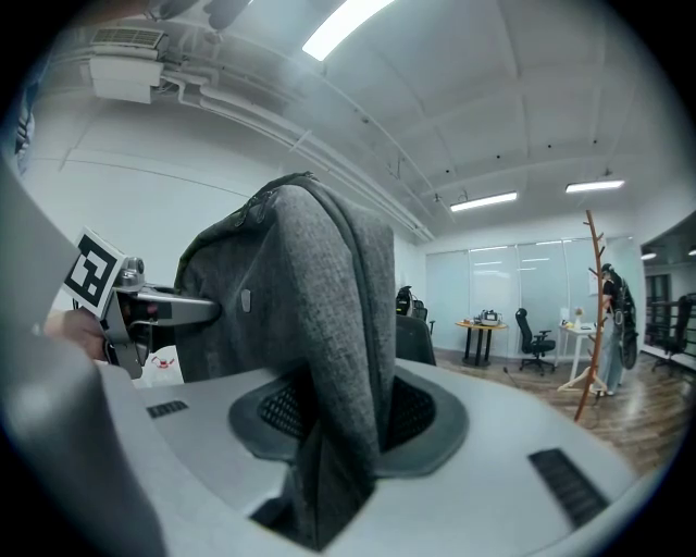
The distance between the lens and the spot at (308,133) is 4.1 feet.
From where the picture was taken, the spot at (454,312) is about 10.5 feet away.
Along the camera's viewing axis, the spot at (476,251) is 9.9 feet out.
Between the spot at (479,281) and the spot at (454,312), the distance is 2.8 feet.
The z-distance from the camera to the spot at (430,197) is 10.6 feet.
